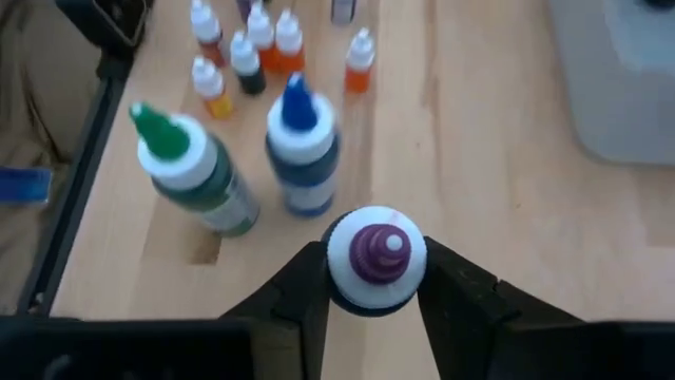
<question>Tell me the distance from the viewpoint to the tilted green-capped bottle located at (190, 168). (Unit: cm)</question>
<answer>About 13.1 cm</answer>
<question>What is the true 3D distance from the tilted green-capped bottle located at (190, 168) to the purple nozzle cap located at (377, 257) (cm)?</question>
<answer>About 8.7 cm</answer>
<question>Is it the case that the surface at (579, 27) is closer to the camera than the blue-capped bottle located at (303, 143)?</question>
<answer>No</answer>
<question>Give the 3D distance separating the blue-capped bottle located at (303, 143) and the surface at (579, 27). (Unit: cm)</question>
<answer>About 23.5 cm</answer>
